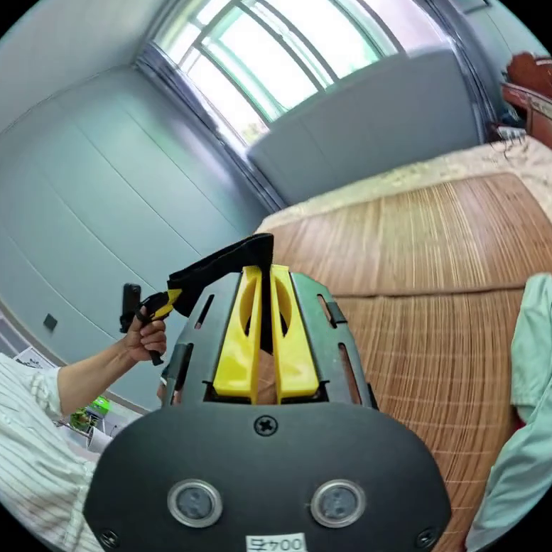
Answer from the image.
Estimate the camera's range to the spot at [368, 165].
I'd say 172.7 centimeters.
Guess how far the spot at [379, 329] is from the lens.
Approximately 60.5 centimeters.
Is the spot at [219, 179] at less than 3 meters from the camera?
yes
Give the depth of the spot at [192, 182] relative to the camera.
Around 206.9 centimeters.
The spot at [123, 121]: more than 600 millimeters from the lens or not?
yes
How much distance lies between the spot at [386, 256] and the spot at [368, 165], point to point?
Just about 148.7 centimeters.
